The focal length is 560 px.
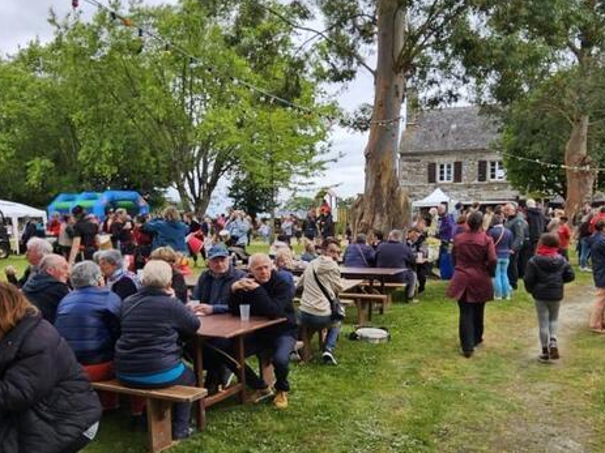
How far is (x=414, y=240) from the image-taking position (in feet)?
37.4

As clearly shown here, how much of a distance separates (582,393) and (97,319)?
14.1ft

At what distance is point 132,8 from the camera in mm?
25267

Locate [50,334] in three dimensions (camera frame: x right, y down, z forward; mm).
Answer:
(-1153, 492, 2565)

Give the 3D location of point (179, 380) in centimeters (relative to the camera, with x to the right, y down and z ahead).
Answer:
(-86, 107, 396)

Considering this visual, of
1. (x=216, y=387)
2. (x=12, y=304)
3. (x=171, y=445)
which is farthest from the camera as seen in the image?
(x=216, y=387)

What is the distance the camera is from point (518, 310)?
355 inches

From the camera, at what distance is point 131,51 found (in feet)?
81.2

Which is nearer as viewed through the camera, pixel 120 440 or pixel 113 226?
pixel 120 440

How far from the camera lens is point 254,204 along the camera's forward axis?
106 ft

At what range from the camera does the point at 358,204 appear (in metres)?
12.6

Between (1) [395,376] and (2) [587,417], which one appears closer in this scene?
(2) [587,417]

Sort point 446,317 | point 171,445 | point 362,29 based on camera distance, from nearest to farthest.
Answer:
1. point 171,445
2. point 446,317
3. point 362,29

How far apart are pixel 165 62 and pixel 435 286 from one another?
18.9 meters

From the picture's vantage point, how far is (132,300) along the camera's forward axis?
13.0 feet

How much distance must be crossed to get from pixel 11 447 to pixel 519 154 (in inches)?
1352

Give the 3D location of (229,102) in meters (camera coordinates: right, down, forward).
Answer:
(-3.43, -5.81, 25.73)

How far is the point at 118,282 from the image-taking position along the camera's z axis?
16.6 feet

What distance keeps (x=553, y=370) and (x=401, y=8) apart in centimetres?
797

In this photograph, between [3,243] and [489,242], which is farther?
[3,243]

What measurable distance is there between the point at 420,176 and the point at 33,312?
1555 inches

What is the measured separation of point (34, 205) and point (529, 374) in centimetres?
3345

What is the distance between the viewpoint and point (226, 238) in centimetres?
1788
